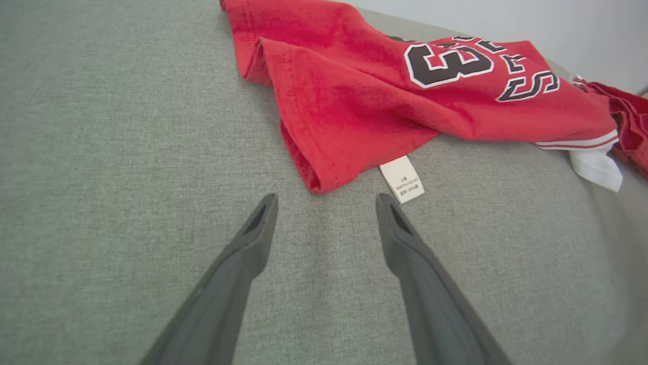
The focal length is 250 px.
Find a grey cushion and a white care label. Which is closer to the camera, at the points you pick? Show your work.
Grey cushion: pixel (145, 158), depth ≈ 13.4 cm
White care label: pixel (399, 173), depth ≈ 17.3 cm
Comparison: 13.4 < 17.3
Answer: grey cushion
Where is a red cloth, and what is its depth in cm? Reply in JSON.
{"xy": [361, 110], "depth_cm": 17.0}
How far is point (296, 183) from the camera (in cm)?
15.2
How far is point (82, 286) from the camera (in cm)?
10.4
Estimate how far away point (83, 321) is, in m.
0.10
